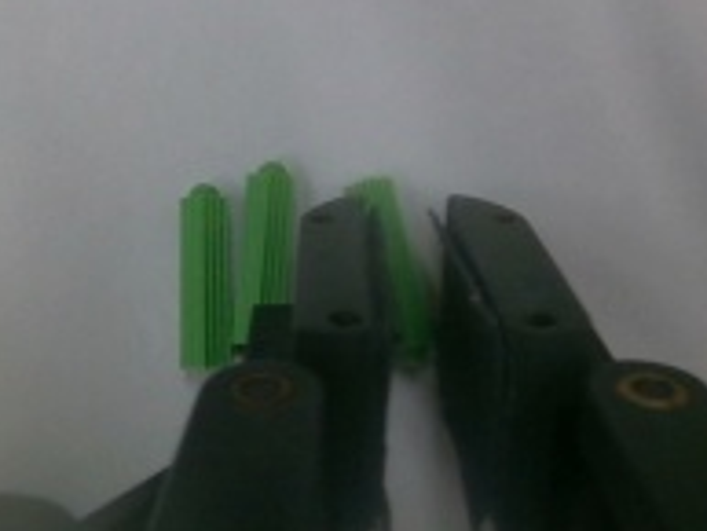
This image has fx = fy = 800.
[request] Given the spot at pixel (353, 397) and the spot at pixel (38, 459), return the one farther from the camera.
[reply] the spot at pixel (38, 459)
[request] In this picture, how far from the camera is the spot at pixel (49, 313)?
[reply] 11.6 centimetres
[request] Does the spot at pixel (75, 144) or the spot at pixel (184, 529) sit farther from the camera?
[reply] the spot at pixel (75, 144)
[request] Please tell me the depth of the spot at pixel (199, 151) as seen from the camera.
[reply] 11.6 centimetres
